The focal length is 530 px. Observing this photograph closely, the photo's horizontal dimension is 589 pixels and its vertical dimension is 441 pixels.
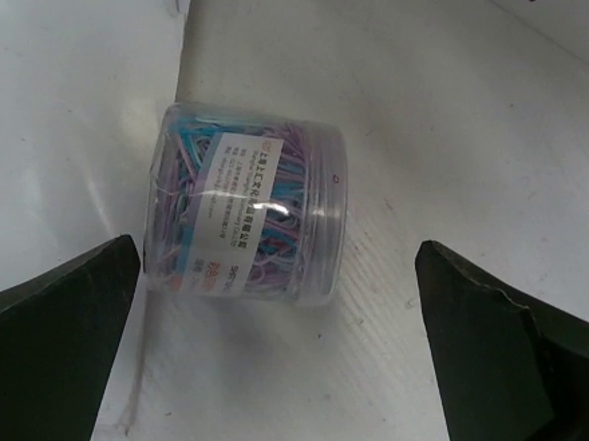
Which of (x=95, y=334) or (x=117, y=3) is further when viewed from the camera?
(x=117, y=3)

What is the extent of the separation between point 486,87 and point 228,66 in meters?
0.10

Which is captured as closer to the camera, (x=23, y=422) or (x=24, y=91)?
(x=23, y=422)

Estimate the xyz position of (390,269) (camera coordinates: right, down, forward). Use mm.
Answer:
(38, 19, 207)

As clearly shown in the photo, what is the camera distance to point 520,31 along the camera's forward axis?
214 millimetres

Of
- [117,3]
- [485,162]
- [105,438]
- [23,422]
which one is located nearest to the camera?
[23,422]

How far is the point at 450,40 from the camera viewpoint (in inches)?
8.22

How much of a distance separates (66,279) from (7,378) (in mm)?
26

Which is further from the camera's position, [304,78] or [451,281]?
[304,78]

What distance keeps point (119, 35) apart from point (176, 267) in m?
0.08

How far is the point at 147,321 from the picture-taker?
7.59 inches

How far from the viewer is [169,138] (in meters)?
0.15

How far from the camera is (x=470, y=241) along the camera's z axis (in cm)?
21.2

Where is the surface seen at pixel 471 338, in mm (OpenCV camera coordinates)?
(36, 24, 108)

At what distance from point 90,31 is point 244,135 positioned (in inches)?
2.66

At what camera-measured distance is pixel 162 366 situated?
0.19 meters

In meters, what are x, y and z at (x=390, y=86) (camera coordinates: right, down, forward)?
(0.038, -0.053, 0.205)

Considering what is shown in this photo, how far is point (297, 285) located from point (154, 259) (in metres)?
0.04

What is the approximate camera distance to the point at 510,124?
0.702 feet

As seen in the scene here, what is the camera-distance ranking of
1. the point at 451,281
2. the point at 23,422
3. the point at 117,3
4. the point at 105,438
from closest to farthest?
1. the point at 23,422
2. the point at 451,281
3. the point at 117,3
4. the point at 105,438

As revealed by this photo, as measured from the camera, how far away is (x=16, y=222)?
17.3 centimetres

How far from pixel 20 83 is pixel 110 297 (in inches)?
3.32

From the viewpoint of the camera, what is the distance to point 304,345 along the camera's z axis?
0.663 feet
